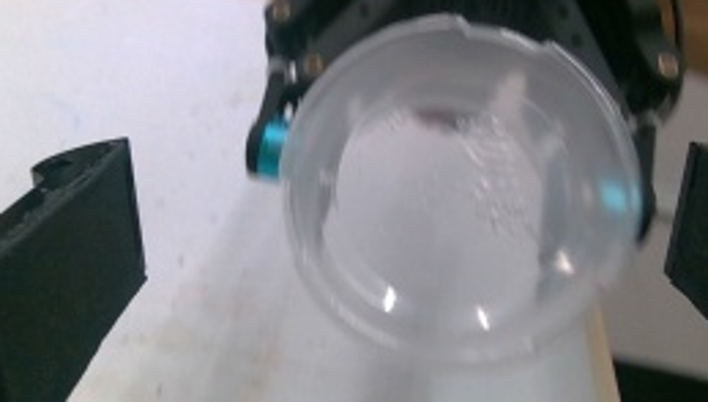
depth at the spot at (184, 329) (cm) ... 27.2
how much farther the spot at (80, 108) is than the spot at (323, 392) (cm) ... 13.0
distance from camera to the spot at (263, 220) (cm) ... 32.7
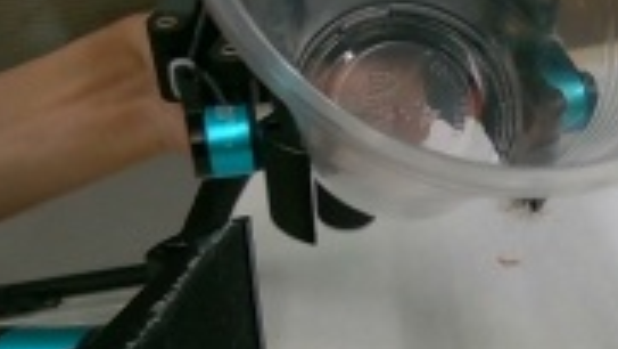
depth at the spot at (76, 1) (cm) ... 234.2
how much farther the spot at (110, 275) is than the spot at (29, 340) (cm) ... 168.8
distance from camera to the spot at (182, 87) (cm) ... 18.8
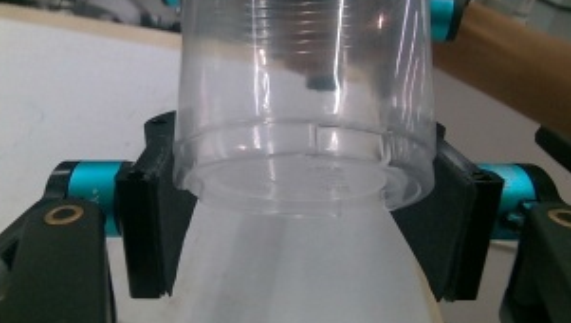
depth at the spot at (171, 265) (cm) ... 8.8
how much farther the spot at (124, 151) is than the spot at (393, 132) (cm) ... 24.3
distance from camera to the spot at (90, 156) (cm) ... 30.7
